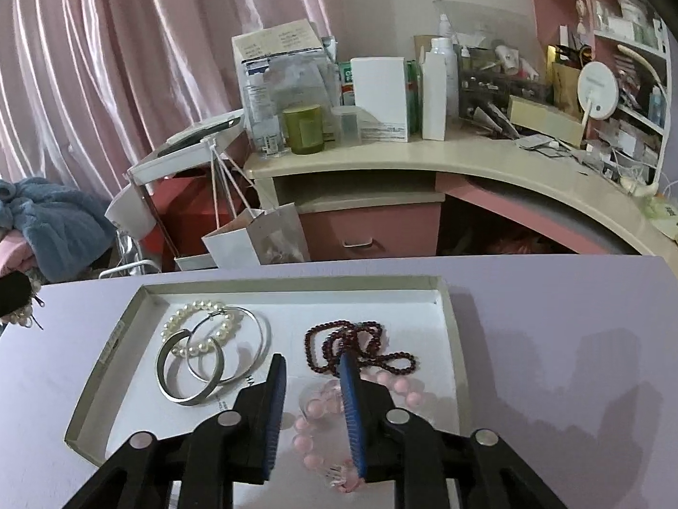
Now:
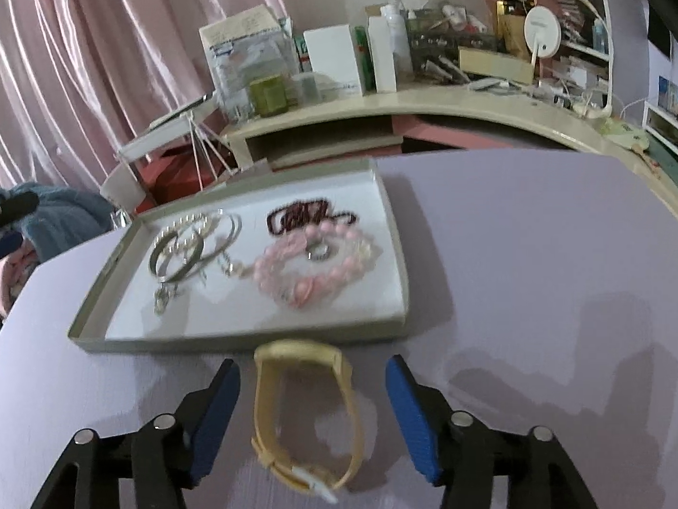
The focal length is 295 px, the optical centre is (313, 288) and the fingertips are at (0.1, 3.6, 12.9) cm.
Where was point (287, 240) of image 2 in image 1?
[335, 391]
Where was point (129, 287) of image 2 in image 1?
[131, 384]
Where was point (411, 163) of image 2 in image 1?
[473, 268]
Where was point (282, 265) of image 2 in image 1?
[327, 426]
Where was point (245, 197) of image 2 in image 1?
[278, 295]
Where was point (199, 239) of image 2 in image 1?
[217, 348]
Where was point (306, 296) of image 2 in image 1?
[357, 483]
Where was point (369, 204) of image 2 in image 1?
[433, 338]
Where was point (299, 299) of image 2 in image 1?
[349, 485]
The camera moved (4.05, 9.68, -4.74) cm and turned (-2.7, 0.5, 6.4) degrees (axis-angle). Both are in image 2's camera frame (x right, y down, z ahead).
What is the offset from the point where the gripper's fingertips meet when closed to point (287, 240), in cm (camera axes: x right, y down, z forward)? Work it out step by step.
In image 1: (335, 391)
Lens distortion: small
Corrected for the turn = (335, 391) rotated by (2.7, -0.5, -6.4) degrees = (343, 373)
Parallax in y = 373 - 240 = 133 px
Pixels from centre = 373 - 288 = 85 px
Depth = (focal length · move down - pixels from centre · move ahead) / parallax = (295 · 9.68 - 85 · (-4.74)) / 133 = (2855.6 - (-402.9)) / 133 = 3258.5 / 133 = 24.5 cm
Right of the camera = (x - centre x) · depth / focal length = (287 - 313) · 24.5 / 295 = -2.2 cm
Down from the camera = (y - centre y) · depth / focal length = (240 - 288) · 24.5 / 295 = -4.0 cm
Offset = (right, down, depth) - fingertips = (-2.2, -4.0, 24.5) - (0.1, 3.6, 12.9) = (-2.3, -7.6, 11.6) cm
Between the fingers? no
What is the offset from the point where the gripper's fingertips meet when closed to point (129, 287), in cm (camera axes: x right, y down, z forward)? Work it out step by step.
In image 1: (131, 384)
Lens distortion: too large to triangulate
Estimated depth ≈ 27.6 cm
Right of the camera ≈ -20.1 cm
Down from the camera ≈ -0.1 cm
Offset = (right, down, depth) - fingertips = (-20.1, -0.1, 27.6) - (0.1, 3.6, 12.9) = (-20.2, -3.7, 14.7) cm
Between the fingers? no
